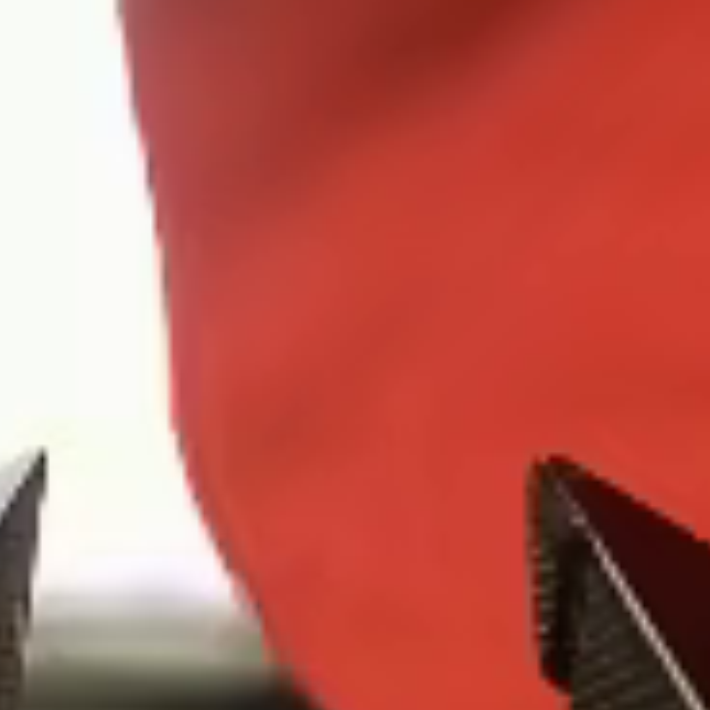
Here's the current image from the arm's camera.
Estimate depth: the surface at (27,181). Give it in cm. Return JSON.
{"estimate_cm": 25.7}
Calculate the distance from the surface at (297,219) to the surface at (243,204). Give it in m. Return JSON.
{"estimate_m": 0.009}
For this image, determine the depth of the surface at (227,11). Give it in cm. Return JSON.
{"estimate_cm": 24.4}
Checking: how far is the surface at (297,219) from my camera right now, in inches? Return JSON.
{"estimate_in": 10.7}
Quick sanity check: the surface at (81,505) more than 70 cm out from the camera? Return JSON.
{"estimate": false}
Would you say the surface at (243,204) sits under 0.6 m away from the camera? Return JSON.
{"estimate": true}
